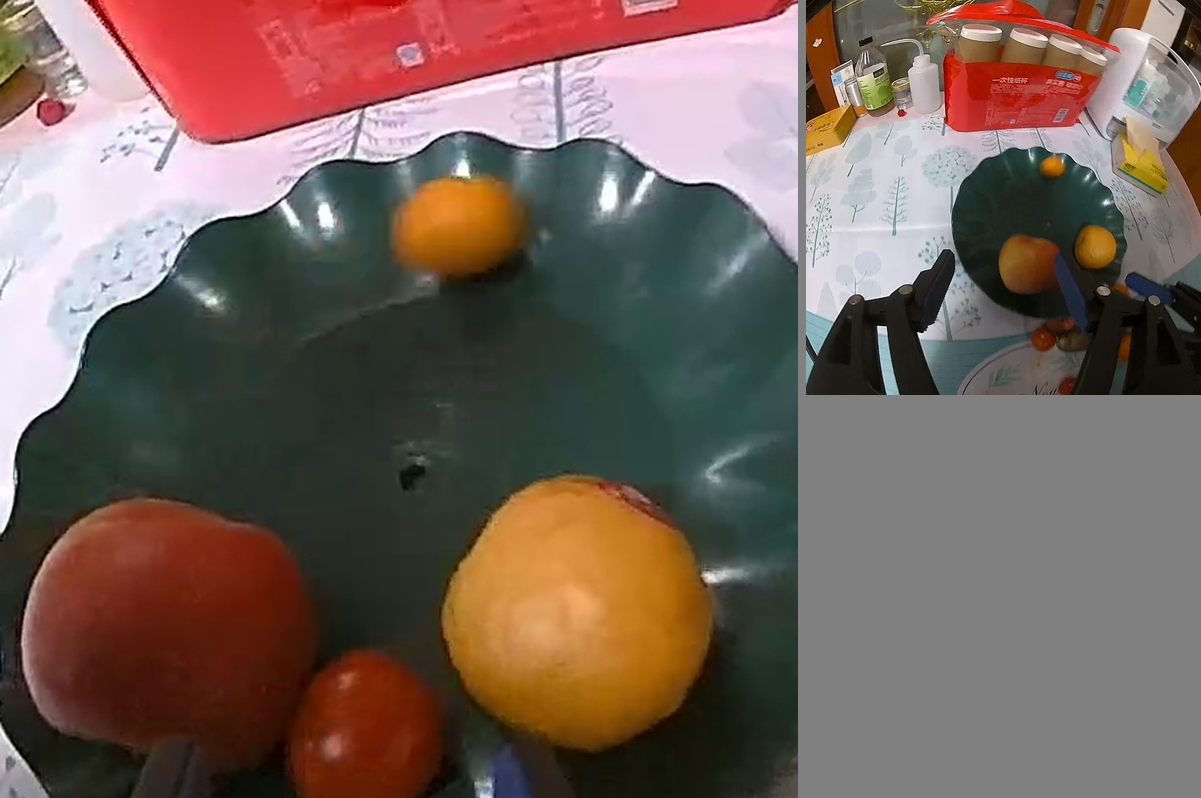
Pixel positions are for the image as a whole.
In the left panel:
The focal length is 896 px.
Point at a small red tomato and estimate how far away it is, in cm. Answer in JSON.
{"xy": [365, 732], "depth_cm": 18.0}
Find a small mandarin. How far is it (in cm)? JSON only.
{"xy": [460, 227], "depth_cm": 24.2}
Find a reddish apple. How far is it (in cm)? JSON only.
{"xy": [172, 623], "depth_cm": 17.3}
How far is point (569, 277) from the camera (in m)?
0.250
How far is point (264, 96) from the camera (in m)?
0.341
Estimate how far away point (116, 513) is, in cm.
18.7
